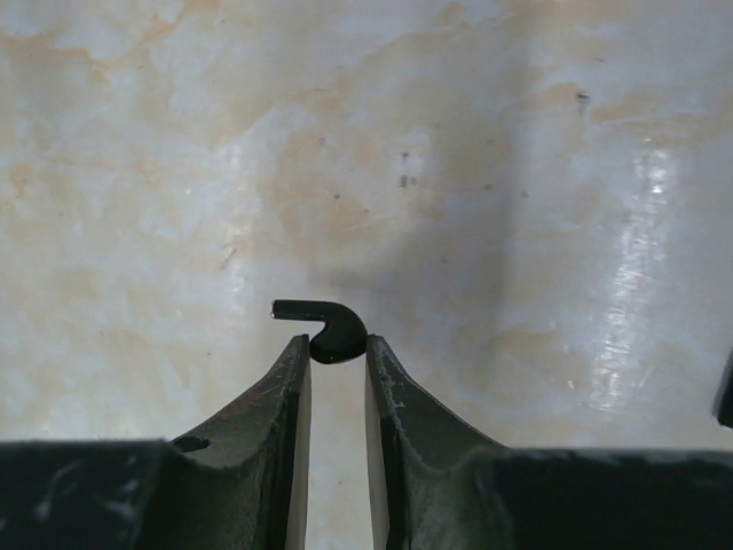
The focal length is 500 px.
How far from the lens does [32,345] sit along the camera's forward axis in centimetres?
21.9

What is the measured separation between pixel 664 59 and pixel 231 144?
126 mm

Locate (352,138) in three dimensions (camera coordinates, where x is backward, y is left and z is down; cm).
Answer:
(-15.2, 0.4, -4.2)

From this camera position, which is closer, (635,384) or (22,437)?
(635,384)

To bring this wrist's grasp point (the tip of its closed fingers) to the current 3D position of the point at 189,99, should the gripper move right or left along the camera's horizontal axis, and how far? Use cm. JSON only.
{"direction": "left", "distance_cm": 5.2}

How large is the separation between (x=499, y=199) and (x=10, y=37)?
0.186 meters

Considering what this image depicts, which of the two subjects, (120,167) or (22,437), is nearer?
(120,167)

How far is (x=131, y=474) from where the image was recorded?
0.032 meters

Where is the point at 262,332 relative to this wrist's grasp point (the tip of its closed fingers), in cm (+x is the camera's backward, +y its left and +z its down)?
(-3.1, 3.0, 0.0)

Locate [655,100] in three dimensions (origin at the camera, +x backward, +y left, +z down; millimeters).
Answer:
(-127, -73, -44)

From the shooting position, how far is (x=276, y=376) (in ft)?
0.355

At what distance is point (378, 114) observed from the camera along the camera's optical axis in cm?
14.8

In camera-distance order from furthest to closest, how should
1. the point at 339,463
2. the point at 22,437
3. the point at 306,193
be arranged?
the point at 22,437, the point at 339,463, the point at 306,193

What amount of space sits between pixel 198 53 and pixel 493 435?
0.158 meters

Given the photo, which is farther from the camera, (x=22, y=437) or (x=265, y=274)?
(x=22, y=437)

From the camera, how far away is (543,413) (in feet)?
0.514

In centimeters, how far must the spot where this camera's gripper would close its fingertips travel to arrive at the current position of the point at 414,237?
4.0

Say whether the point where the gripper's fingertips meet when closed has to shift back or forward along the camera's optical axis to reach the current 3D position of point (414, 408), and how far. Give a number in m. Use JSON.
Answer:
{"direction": "back", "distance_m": 0.058}

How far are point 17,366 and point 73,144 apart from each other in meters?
0.114

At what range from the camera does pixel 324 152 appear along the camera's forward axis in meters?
0.155

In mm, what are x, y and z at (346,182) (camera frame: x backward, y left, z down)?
(-156, 6, -29)

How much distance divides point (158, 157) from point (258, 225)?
0.146 ft

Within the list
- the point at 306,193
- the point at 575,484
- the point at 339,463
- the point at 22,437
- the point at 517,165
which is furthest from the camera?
the point at 22,437

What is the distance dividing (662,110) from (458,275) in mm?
68

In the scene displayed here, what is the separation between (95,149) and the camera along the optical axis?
18.1 cm

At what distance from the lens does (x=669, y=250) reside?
5.29 inches

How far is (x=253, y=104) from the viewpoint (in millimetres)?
158
